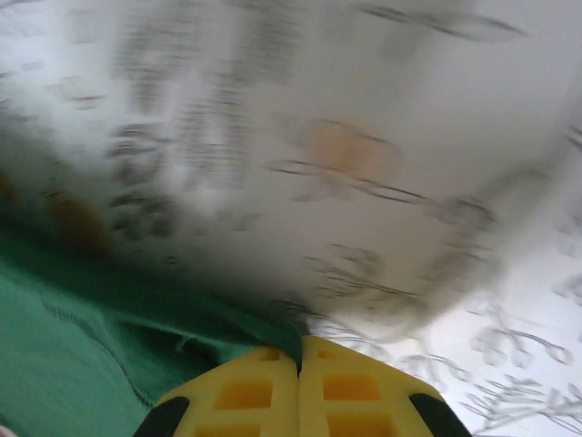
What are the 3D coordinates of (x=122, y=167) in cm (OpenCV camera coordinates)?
(-4.8, -1.4, 9.8)

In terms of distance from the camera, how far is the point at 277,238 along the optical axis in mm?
90

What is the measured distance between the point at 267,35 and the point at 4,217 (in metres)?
0.145

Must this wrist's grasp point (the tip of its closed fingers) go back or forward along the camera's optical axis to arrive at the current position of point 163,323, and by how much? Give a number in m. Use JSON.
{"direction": "forward", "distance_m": 0.021}

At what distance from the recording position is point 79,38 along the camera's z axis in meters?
0.079

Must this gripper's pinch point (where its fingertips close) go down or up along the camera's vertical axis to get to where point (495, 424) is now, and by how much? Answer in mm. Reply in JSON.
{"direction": "down", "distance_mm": 21}

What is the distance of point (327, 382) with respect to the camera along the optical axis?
0.070 meters

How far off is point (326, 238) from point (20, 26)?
0.292 ft

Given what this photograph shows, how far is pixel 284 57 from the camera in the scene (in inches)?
2.51

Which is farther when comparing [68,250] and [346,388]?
[68,250]

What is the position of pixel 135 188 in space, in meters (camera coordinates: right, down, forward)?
(-0.045, -0.009, 0.101)

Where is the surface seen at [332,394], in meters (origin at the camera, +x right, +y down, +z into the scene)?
(0.008, 0.036, 0.072)

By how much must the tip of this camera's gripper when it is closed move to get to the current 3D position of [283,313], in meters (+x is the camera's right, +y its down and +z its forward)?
(-0.004, -0.007, 0.013)

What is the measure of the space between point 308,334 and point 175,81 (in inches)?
3.07

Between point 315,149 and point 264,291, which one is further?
point 264,291

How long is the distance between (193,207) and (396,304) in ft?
0.191

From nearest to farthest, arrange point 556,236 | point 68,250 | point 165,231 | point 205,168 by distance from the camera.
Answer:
1. point 556,236
2. point 205,168
3. point 165,231
4. point 68,250

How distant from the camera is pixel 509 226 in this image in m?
0.065

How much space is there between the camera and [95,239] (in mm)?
126

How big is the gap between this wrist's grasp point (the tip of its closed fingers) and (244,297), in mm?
26

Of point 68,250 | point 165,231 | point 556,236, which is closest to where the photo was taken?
point 556,236

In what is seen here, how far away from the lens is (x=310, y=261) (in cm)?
9.0

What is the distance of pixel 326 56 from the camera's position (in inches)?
2.40

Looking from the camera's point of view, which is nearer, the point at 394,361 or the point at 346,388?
the point at 346,388

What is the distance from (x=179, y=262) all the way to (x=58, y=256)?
0.060m

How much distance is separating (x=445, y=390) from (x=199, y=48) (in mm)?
105

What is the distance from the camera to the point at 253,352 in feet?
0.264
